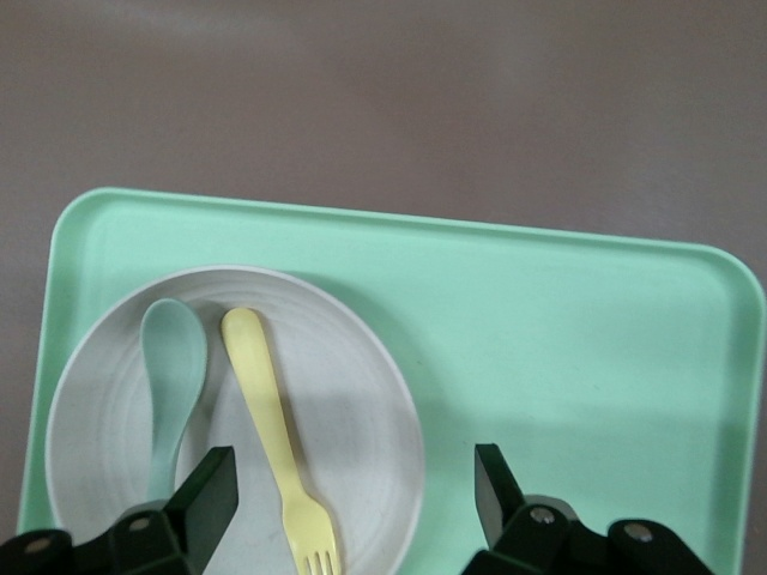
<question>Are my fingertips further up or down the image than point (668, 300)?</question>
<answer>Down</answer>
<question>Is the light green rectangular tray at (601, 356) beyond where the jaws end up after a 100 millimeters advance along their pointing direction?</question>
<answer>No</answer>
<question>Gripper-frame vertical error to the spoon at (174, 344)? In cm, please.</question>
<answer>up 2.3</answer>
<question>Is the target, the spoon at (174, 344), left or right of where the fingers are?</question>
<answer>left</answer>
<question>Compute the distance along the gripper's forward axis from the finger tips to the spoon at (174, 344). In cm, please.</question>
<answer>7.7</answer>
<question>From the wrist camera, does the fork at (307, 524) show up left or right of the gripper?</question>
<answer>left</answer>
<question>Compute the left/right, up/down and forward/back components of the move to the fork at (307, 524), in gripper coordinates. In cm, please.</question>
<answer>left 3.0, then down 7.1, then forward 6.9</answer>
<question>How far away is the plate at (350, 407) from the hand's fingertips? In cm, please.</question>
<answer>8.5</answer>
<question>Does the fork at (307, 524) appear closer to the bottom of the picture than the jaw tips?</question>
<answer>Yes</answer>
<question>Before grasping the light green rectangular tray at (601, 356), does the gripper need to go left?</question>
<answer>No</answer>
